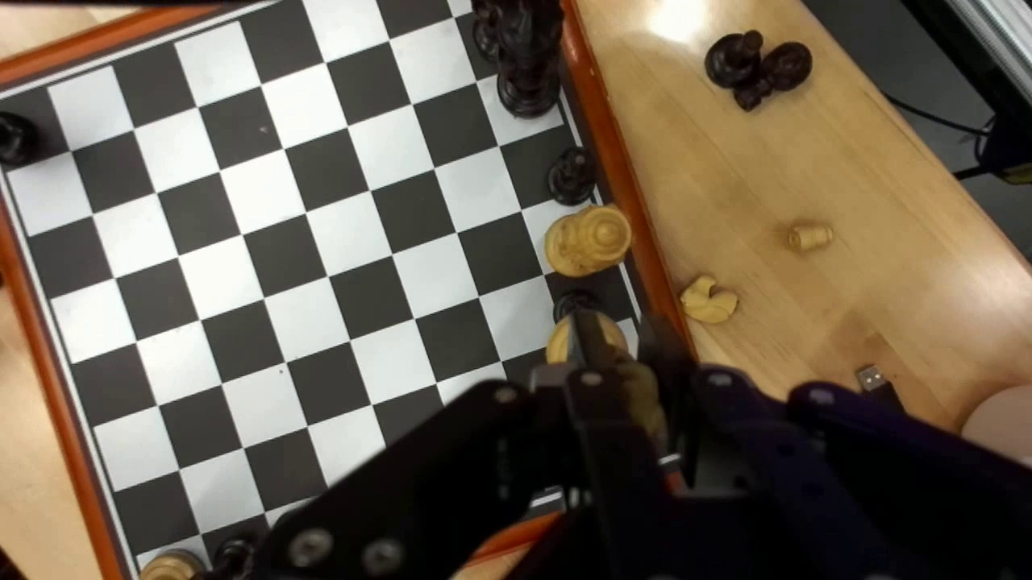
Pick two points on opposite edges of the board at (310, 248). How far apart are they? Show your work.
Physical size ≈ 35.2 cm
Edges: (34, 343), (605, 149)
Size in the image = √((605 − 34)² + (343 − 149)²) = 603 px
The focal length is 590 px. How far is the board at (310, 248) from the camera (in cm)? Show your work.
Distance from the camera = focal length × physical size / size in the image = 590 × 35.2 / 603 = 34.4 cm
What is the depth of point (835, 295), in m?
0.36
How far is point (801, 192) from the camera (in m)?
0.36
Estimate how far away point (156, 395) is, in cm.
34.5
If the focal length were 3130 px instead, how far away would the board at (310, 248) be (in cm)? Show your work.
Distance from the camera = focal length × physical size / size in the image = 3130 × 35.2 / 603 = 182.7 cm
